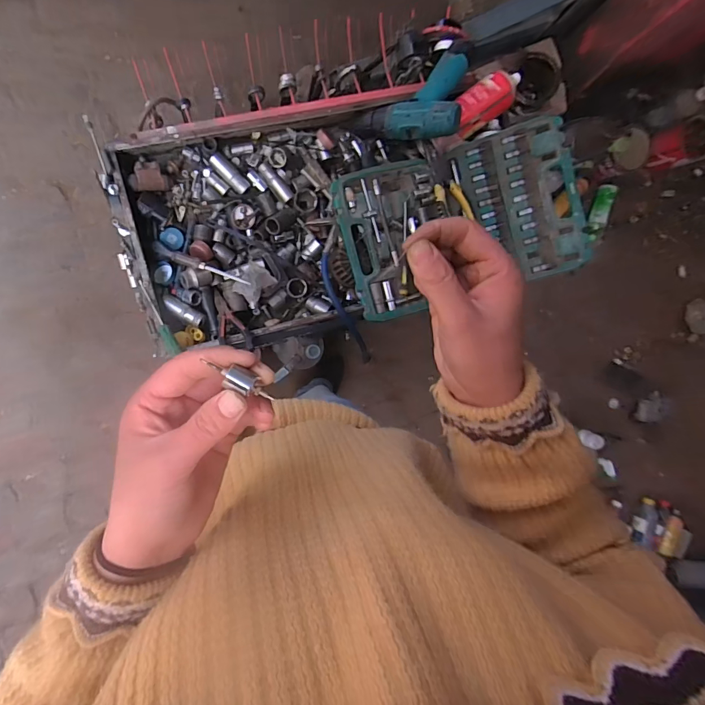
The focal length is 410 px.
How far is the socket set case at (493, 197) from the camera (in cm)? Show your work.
Edge pixels: (345, 252), (577, 187)
Real span ≈ 39.2 cm
Span in pixels = √((577 − 345)² + (252 − 187)²) = 241 px
Depth = focal length × real span ÷ span in pixels = 410 × 39.2 ÷ 241 = 66.7 cm
